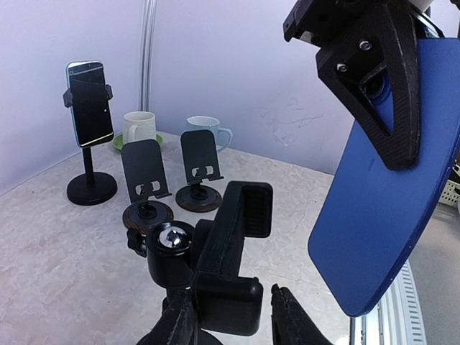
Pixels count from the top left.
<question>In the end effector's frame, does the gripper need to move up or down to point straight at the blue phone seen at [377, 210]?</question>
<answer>Go up.</answer>
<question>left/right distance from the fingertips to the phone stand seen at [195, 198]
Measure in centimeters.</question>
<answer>Something like 6.9 centimeters left.</answer>
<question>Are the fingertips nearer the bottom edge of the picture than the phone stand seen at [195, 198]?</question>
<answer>Yes.</answer>
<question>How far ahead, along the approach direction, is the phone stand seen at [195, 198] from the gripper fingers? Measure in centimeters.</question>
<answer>Around 36.8 centimeters to go.</answer>
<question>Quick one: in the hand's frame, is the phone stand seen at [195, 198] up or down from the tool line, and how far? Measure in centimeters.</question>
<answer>Move the gripper 17.9 centimeters down.</answer>
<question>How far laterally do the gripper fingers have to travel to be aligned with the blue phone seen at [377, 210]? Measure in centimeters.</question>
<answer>Roughly 7.1 centimeters right.</answer>
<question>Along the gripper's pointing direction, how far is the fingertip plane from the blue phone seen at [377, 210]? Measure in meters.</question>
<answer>The blue phone seen at [377, 210]: 0.028 meters.</answer>
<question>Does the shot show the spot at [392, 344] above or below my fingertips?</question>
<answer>The spot at [392, 344] appears below the fingertips in the shot.</answer>
